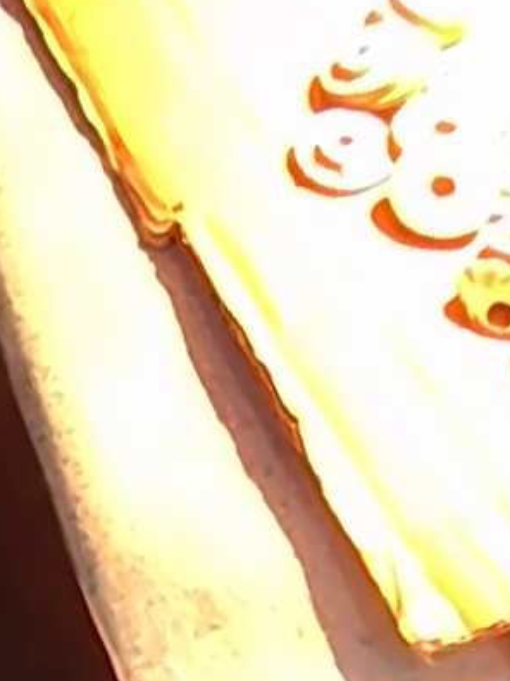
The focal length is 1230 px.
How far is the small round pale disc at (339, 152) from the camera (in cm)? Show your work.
Edge pixels: (286, 160), (394, 160)
Real size ≈ 2.9 cm
Size in pixels = 394 − 286 = 108 px
Depth = focal length × real size ÷ size in pixels = 1230 × 2.9 ÷ 108 = 33.0 cm
